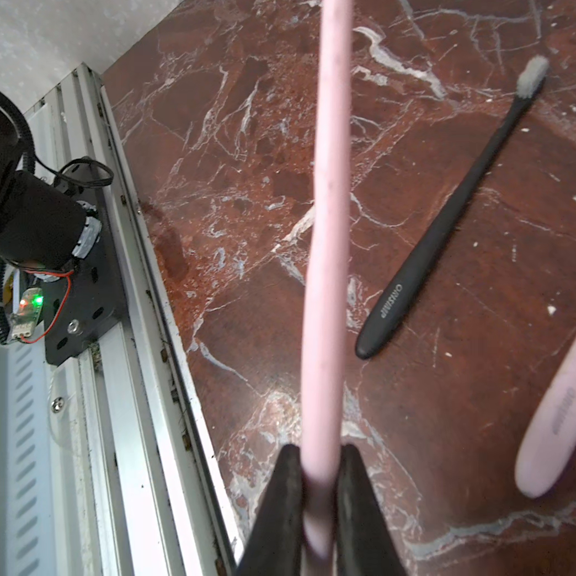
Input: Given the gripper's current pointing direction, how far ahead of the fingertips is the black toothbrush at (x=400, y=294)?
Output: About 9.9 cm
Input: sideways move needed to align with the black toothbrush?
Output: Right: 4.2 cm
